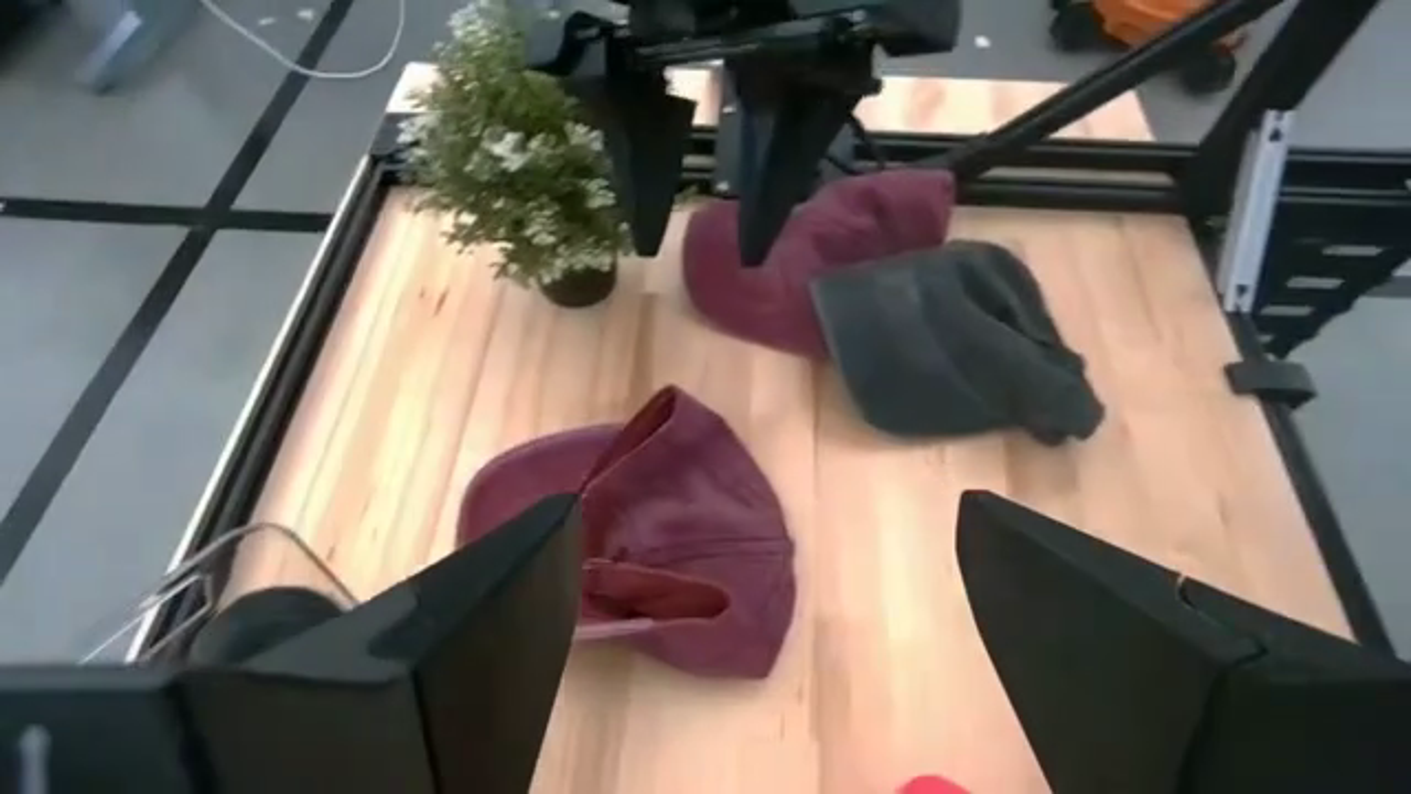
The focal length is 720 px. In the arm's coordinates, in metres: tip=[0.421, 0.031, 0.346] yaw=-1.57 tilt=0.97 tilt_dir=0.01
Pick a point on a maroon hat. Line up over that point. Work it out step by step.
Maroon hat: pixel (688, 548)
Where the gripper would land: below the image
Offset right in the image ≈ -0.031 m
Offset up in the image ≈ 0.142 m
Image right, in the arm's axes = (cos(yaw), sin(yaw)) = (cos(-1.57), sin(-1.57)) = (0.001, -1.000)
Image up, in the arm's axes = (-sin(yaw), cos(yaw)) = (1.000, 0.001)
Move = offset right · image right + offset up · image up = -0.031 · (0.001, -1.000) + 0.142 · (1.000, 0.001) = (0.142, 0.031) m
Target = tip + move = (0.421, 0.031) + (0.142, 0.031) = (0.563, 0.062) m
Distance to move = √(0.142² + 0.031²) = 0.145 m
Already lined up (within 0.02 m)? 0.145 ≥ 0.02, so no
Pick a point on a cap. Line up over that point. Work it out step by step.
Cap: pixel (957, 365)
Where the gripper would land: below the image
Offset right in the image ≈ 0.156 m
Offset up in the image ≈ 0.265 m
Image right, in the arm's axes = (cos(yaw), sin(yaw)) = (cos(-1.57), sin(-1.57)) = (0.001, -1.000)
Image up, in the arm's axes = (-sin(yaw), cos(yaw)) = (1.000, 0.001)
Move = offset right · image right + offset up · image up = 0.156 · (0.001, -1.000) + 0.265 · (1.000, 0.001) = (0.265, -0.156) m
Target = tip + move = (0.421, 0.031) + (0.265, -0.156) = (0.686, -0.125) m
Distance to move = √(0.265² + (-0.156)²) = 0.308 m
Already lined up (within 0.02 m)? 0.308 ≥ 0.02, so no
